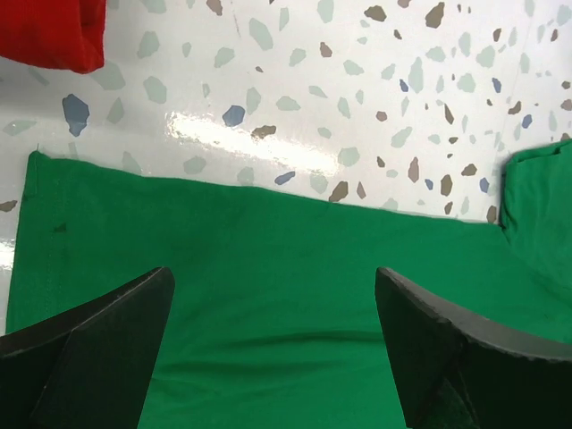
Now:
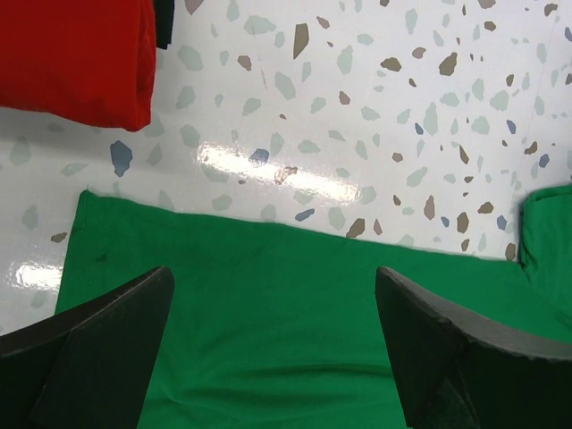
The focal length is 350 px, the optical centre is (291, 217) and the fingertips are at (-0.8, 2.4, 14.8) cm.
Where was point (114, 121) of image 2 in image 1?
[56, 58]
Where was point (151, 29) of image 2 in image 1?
out of view
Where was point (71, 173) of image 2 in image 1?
[16, 132]
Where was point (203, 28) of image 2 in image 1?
out of view
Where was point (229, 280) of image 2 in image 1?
[205, 248]
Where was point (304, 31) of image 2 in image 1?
out of view
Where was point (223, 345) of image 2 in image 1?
[202, 317]
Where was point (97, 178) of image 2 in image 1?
[49, 138]
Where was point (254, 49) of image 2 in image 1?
out of view
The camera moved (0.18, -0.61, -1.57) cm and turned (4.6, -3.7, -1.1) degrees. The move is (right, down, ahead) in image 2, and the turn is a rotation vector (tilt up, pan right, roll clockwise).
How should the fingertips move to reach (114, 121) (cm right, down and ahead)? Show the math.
Same point in image 1: (56, 58)
Lens distortion: small
Corrected for the turn = (56, 58) rotated by (-4.6, 3.7, 1.1) degrees = (97, 92)
Parallax in y = 92 - 121 = -29 px
Pixels from centre = 92 - 217 = -125 px
Depth = (focal length * move down - pixels from centre * move ahead) / parallax = (350 * (-0.61) - (-125) * (-1.57)) / (-29) = (-213.5 - 196.25) / (-29) = -409.75 / (-29) = 14.1 cm
Right of the camera = (x - centre x) * depth / focal length = (114 - 291) * 14.1 / 350 = -7.1 cm
Down from the camera = (y - centre y) * depth / focal length = (121 - 217) * 14.1 / 350 = -3.9 cm
Offset = (right, down, depth) - fingertips = (-7.1, -3.9, 14.1) - (-0.8, 2.4, 14.8) = (-6.3, -6.3, -0.7) cm
If I closed now, would that point be between the fingertips? no
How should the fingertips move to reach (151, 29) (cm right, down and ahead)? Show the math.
Same point in image 1: out of view, so can't triangulate
Estimated depth ≈ 14.3 cm
Right of the camera = (x - centre x) * depth / focal length = (151 - 291) * 14.3 / 350 = -5.7 cm
Down from the camera = (y - centre y) * depth / focal length = (29 - 217) * 14.3 / 350 = -7.7 cm
Offset = (right, down, depth) - fingertips = (-5.7, -7.7, 14.3) - (-0.8, 2.4, 14.8) = (-4.9, -10.1, -0.5) cm
If I closed now, would that point be between the fingertips? no
